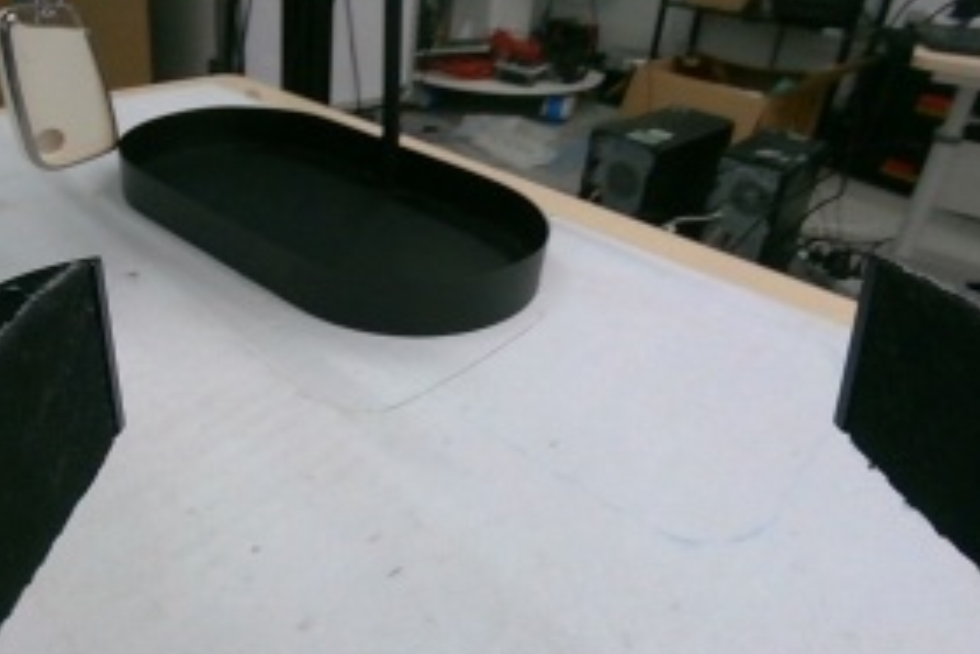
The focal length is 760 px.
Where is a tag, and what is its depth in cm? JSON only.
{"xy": [57, 99], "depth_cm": 30.6}
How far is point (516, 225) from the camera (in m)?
0.442
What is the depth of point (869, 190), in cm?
245.6
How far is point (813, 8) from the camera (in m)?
2.660
